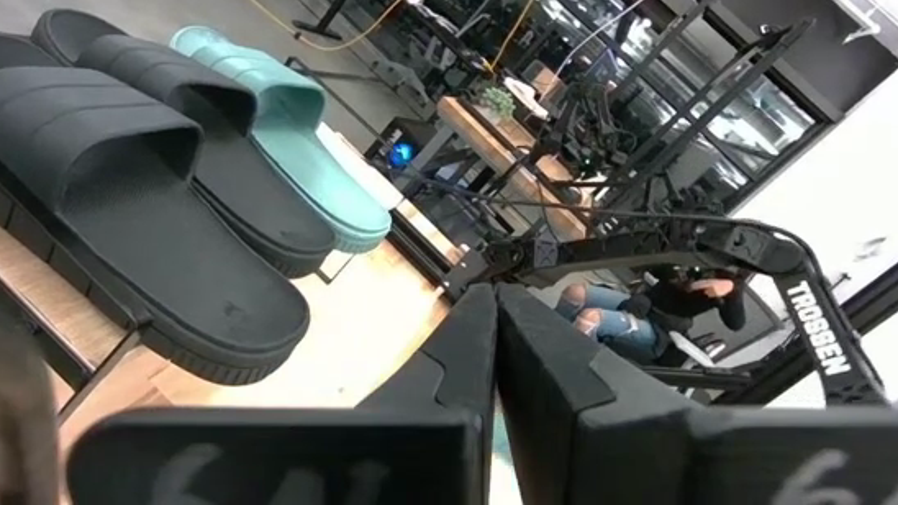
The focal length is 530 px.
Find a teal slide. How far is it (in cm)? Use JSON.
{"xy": [290, 95], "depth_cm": 44.5}
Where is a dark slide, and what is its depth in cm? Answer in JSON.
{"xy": [115, 195], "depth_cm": 27.6}
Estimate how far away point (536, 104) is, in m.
2.738
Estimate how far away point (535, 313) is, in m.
0.087
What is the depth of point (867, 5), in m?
3.699
